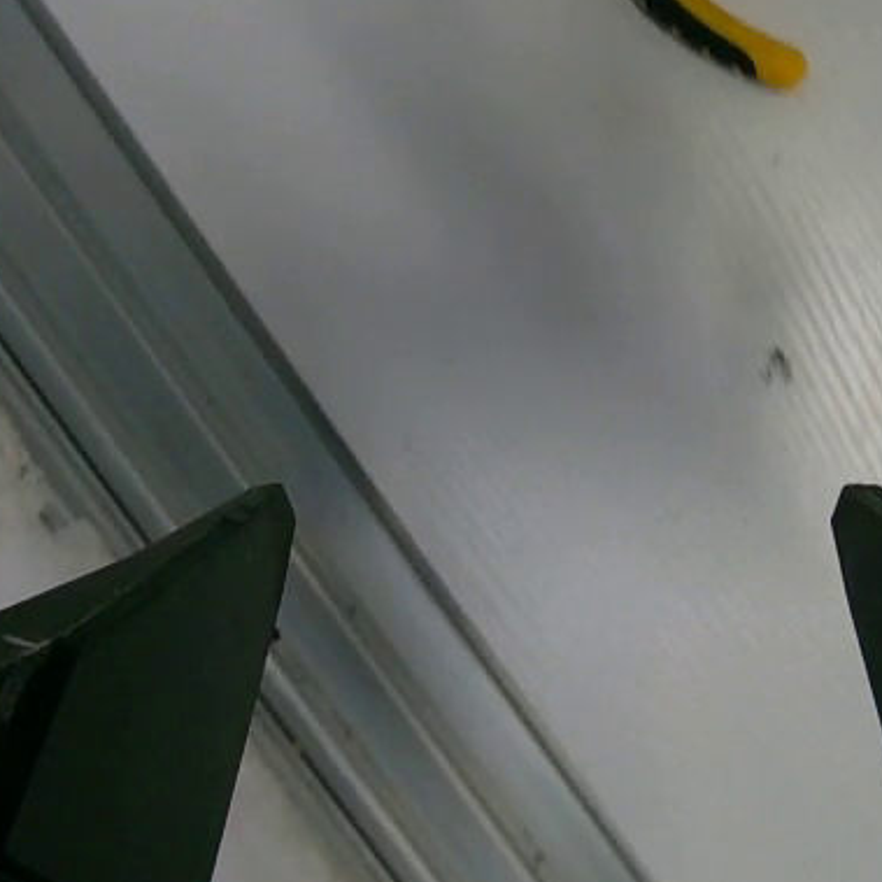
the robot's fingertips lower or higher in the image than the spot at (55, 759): higher
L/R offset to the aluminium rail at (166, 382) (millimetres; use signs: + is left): 119
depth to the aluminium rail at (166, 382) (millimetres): 273
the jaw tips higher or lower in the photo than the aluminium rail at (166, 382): lower
